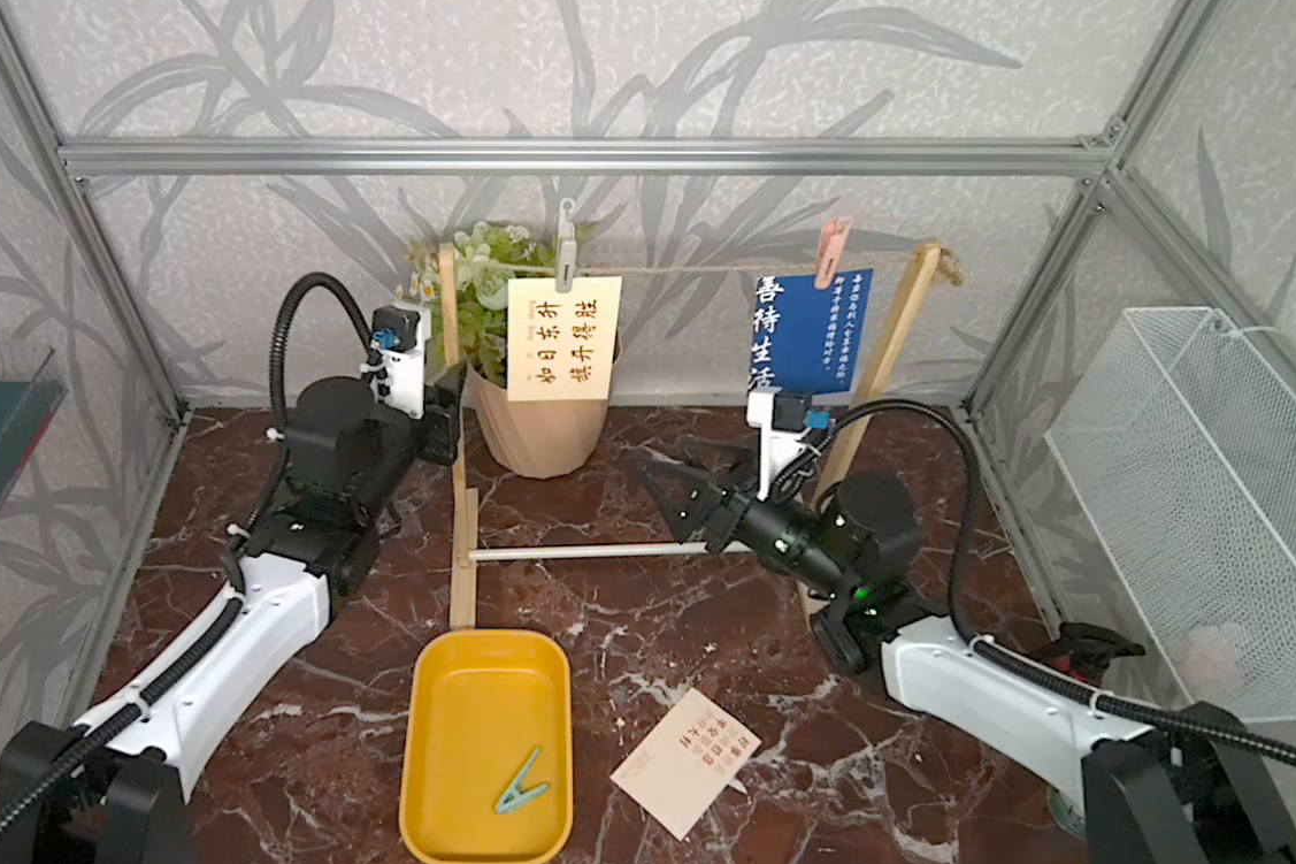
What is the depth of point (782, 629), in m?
0.997
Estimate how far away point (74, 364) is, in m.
1.036
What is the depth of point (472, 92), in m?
0.927
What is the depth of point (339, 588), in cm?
61.8
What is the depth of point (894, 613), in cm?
66.2
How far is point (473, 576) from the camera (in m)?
1.035
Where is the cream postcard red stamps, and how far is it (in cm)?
(696, 750), 89.8 cm
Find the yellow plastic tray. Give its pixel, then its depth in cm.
(477, 706), 92.1 cm
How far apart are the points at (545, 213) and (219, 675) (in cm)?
72.8
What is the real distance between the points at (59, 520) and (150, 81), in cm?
50.8
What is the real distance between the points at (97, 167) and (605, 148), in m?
0.573
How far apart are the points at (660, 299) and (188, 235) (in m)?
0.614
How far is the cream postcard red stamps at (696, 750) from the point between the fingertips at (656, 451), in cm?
34.4
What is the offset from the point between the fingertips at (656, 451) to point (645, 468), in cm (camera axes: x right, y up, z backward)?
-1.4, -1.6, 4.0
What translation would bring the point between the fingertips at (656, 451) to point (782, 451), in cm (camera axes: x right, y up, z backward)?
9.4, -0.2, 7.2
